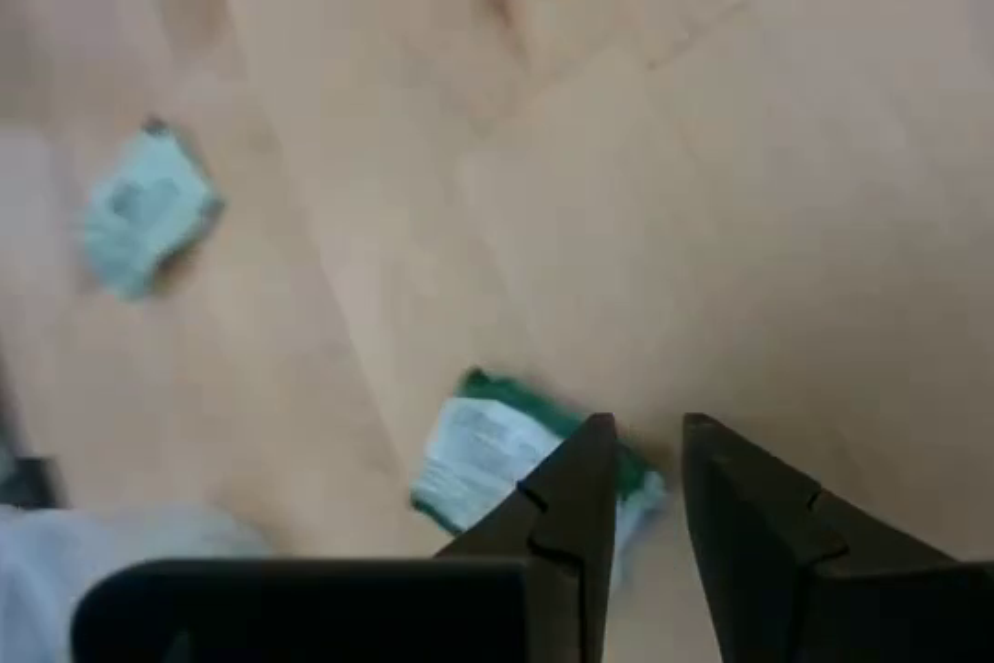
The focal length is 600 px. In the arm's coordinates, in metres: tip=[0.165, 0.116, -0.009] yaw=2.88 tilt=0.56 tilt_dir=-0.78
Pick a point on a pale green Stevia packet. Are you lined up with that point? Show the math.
Pale green Stevia packet: at (501, 426)
Going straight down, the gripper lands at: (655, 430)
Offset right in the picture: about -0.031 m
Offset up in the picture: about -0.001 m
Picture right, in the arm's axes = (cos(yaw), sin(yaw)) = (cos(2.88), sin(2.88)) = (-0.966, 0.259)
Picture up, in the arm's axes = (-sin(yaw), cos(yaw)) = (-0.259, -0.966)
Move = offset right * picture right + offset up * picture up = -0.031 * (-0.966, 0.259) + (-0.001) * (-0.259, -0.966) = (0.030, -0.007) m
Goal = tip + move = (0.165, 0.116) + (0.030, -0.007) = (0.195, 0.109) m
Distance to move = sqrt(0.030^2 + (-0.007)^2) = 0.031 m
Lined up (within 0.02 m)? 0.031 >= 0.02, so no
